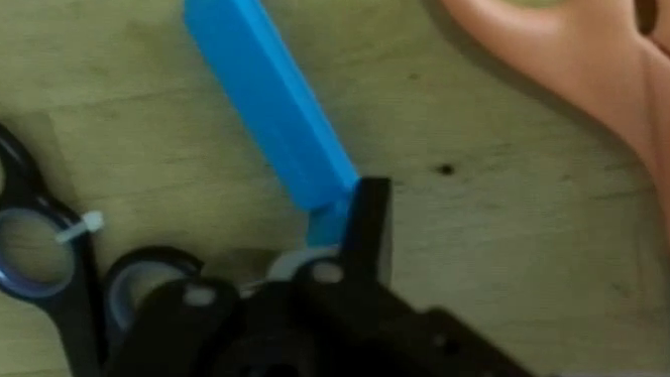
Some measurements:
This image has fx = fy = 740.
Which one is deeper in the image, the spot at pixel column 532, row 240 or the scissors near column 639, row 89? spot at pixel column 532, row 240
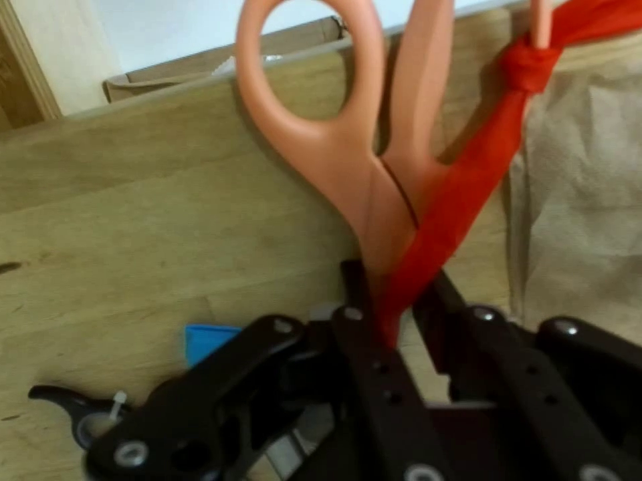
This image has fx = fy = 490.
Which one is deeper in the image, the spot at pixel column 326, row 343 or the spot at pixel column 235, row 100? spot at pixel column 235, row 100
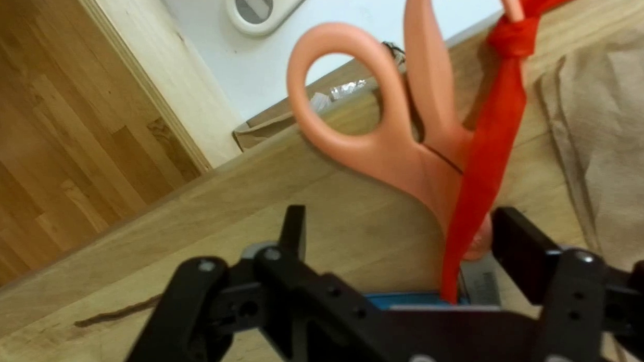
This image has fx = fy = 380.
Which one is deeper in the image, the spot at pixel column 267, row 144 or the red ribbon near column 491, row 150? spot at pixel column 267, row 144
